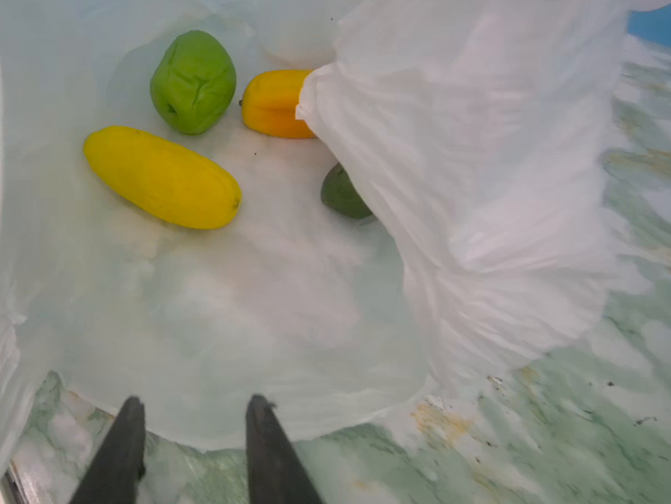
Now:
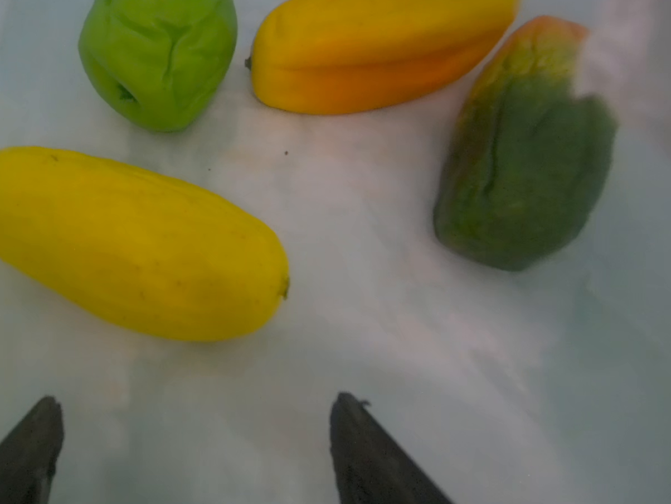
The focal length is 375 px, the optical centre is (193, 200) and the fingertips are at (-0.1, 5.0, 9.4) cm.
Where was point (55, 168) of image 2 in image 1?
[137, 136]
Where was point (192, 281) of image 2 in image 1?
[195, 188]
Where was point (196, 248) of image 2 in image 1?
[198, 176]
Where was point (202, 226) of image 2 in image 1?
[201, 169]
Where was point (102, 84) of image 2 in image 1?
[159, 104]
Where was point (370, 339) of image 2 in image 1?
[279, 243]
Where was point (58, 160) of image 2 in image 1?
[139, 133]
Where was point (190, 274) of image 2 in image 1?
[195, 185]
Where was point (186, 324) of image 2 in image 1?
[190, 211]
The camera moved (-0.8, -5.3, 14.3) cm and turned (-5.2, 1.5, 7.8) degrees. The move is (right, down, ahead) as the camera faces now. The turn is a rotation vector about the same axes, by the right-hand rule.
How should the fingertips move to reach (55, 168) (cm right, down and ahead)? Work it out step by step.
Same point in image 1: (137, 136)
Lens distortion: small
Without the rotation = (137, 136) rotated by (5.2, -1.5, -7.8) degrees = (115, 109)
Parallax in x = 115 - 55 = 60 px
Pixels from centre = 115 - 193 = -78 px
Depth = (focal length × move right - pixels from centre × move ahead) / parallax = (375 × (-0.8) - (-78) × 14.3) / 60 = (-300 - (-1115.4)) / 60 = 815.4 / 60 = 13.6 cm
Right of the camera = (x - centre x) × depth / focal length = (55 - 193) × 13.6 / 375 = -5.0 cm
Down from the camera = (y - centre y) × depth / focal length = (168 - 200) × 13.6 / 375 = -1.2 cm
Offset = (right, down, depth) - fingertips = (-5.0, -1.2, 13.6) - (-0.1, 5.0, 9.4) = (-4.9, -6.2, 4.2) cm
Is that point where the fingertips would close? no
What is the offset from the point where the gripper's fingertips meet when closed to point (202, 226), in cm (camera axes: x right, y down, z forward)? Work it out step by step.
Same point in image 1: (201, 169)
Lens distortion: small
Without the rotation = (201, 169) rotated by (5.2, -1.5, -7.8) degrees = (185, 134)
Parallax in y = 134 - 226 = -92 px
Pixels from centre = 134 - 200 = -66 px
Depth = (focal length × move down - pixels from centre × move ahead) / parallax = (375 × (-5.3) - (-66) × 14.3) / (-92) = (-1987.5 - (-943.8)) / (-92) = -1043.7 / (-92) = 11.3 cm
Right of the camera = (x - centre x) × depth / focal length = (202 - 193) × 11.3 / 375 = 0.3 cm
Down from the camera = (y - centre y) × depth / focal length = (226 - 200) × 11.3 / 375 = 0.8 cm
Offset = (right, down, depth) - fingertips = (0.3, 0.8, 11.3) - (-0.1, 5.0, 9.4) = (0.4, -4.2, 1.9) cm
Is that point where the fingertips would close? no
